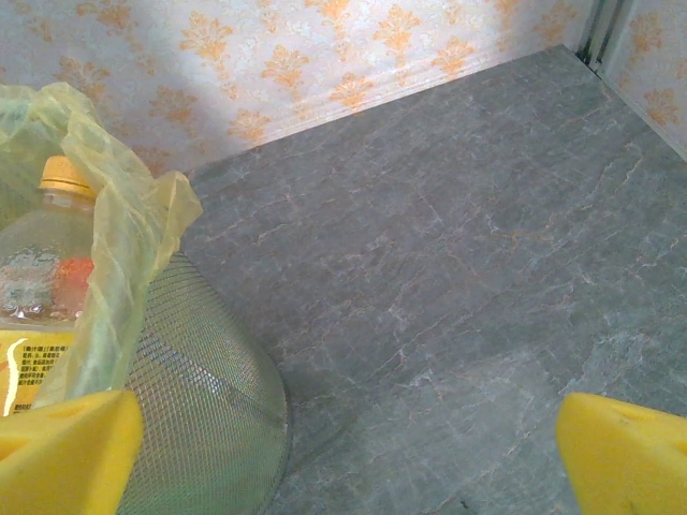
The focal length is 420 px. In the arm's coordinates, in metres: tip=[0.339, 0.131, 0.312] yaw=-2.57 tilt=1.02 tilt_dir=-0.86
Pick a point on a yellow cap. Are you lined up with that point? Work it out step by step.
Yellow cap: pixel (59, 176)
Going straight down, the gripper lands at: (426, 483)
Error right in the picture: about -0.152 m
Error up in the picture: about 0.121 m
Picture right, in the arm's axes = (cos(yaw), sin(yaw)) = (cos(-2.57), sin(-2.57)) = (-0.841, -0.541)
Picture up, in the arm's axes = (-sin(yaw), cos(yaw)) = (0.541, -0.841)
Move = error right * picture right + error up * picture up = -0.152 * (-0.841, -0.541) + 0.121 * (0.541, -0.841) = (0.193, -0.020) m
Goal = tip + move = (0.339, 0.131) + (0.193, -0.020) = (0.532, 0.111) m
Distance to move = sqrt(0.193^2 + (-0.020)^2) = 0.194 m
Lined up (within 0.02 m)? 0.194 >= 0.02, so no
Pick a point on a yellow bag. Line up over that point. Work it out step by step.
Yellow bag: pixel (118, 216)
Going straight down, the gripper lands at: (426, 483)
Error right in the picture: about -0.087 m
Error up in the picture: about 0.073 m
Picture right, in the arm's axes = (cos(yaw), sin(yaw)) = (cos(-2.57), sin(-2.57)) = (-0.841, -0.541)
Picture up, in the arm's axes = (-sin(yaw), cos(yaw)) = (0.541, -0.841)
Move = error right * picture right + error up * picture up = -0.087 * (-0.841, -0.541) + 0.073 * (0.541, -0.841) = (0.113, -0.014) m
Goal = tip + move = (0.339, 0.131) + (0.113, -0.014) = (0.452, 0.117) m
Distance to move = sqrt(0.113^2 + (-0.014)^2) = 0.114 m
Lined up before moving (within 0.02 m)? 0.114 >= 0.02, so no
